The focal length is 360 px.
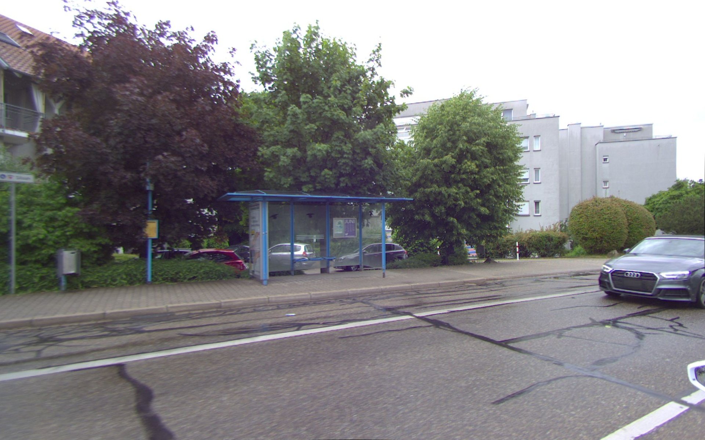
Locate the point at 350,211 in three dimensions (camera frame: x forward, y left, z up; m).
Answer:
(12.59, 0.16, 0.36)

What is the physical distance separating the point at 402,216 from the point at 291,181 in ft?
19.7

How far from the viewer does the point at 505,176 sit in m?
15.1

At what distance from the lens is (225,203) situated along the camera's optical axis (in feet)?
38.1

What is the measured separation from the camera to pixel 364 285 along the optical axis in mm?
9359

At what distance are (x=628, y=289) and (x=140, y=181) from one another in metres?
11.9

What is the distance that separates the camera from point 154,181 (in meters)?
9.52

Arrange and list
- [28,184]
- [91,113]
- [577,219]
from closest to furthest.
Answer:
[28,184] < [91,113] < [577,219]

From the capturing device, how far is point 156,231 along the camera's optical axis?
9967mm

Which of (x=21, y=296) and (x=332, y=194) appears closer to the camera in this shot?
(x=21, y=296)

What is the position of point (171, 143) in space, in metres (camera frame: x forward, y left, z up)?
(9.16, 4.66, 1.92)

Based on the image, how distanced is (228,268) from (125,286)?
283 centimetres

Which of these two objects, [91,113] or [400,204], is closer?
[91,113]

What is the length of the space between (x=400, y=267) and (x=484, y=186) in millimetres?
5194

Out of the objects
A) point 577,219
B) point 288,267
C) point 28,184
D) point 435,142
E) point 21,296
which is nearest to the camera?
point 21,296

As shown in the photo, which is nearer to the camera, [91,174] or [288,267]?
[91,174]

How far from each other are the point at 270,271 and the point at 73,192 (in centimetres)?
570

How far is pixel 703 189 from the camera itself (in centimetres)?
2257

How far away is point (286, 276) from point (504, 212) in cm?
952

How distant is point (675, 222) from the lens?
22695mm

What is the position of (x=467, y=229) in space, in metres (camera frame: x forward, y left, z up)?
(15.16, -4.73, -0.27)

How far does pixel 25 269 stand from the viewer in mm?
8232

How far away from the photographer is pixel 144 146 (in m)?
9.23
